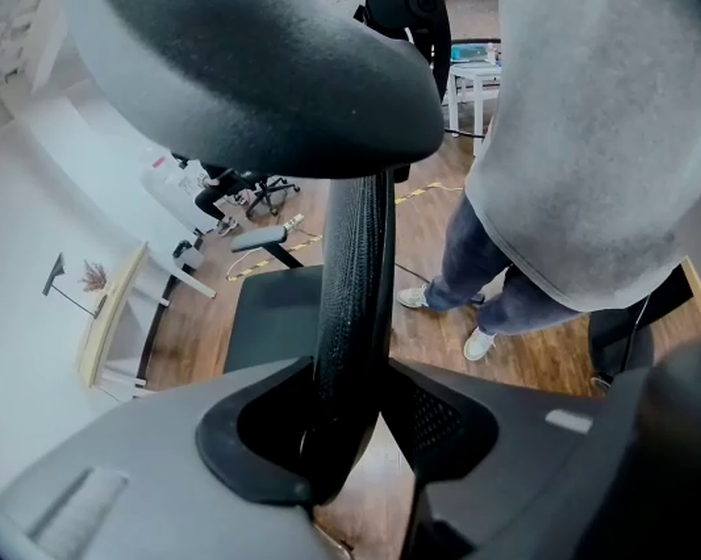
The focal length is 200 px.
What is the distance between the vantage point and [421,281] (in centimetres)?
105.4

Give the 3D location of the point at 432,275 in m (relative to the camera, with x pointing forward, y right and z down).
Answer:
(1.052, 0.448, -0.022)

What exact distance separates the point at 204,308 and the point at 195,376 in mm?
592

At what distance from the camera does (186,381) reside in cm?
118.0

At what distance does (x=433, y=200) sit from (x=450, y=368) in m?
1.107

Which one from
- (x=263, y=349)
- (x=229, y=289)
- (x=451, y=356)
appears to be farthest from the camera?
(x=229, y=289)

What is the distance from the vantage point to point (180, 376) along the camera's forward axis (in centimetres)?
122.0

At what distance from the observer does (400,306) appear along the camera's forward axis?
1.027 meters

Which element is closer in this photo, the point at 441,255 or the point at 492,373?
the point at 492,373

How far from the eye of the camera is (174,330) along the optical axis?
4.925 feet

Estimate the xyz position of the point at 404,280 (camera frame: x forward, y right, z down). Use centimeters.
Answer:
(109.0, 30.0, 0.5)

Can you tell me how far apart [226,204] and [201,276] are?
1.295 m

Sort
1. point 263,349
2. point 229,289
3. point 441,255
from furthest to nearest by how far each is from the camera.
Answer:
point 229,289 → point 441,255 → point 263,349

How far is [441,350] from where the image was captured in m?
0.860

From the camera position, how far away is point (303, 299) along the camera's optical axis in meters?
0.675

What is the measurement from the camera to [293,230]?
63.93 inches

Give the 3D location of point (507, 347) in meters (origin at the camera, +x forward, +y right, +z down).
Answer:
(0.758, 0.709, 0.318)

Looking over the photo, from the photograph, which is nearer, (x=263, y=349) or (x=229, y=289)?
(x=263, y=349)

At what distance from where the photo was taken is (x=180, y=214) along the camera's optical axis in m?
1.862

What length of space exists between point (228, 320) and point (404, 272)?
51.19 inches

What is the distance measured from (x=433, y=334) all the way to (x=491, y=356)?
28.6cm

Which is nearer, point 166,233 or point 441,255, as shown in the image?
point 441,255

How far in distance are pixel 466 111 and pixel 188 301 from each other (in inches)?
155.29
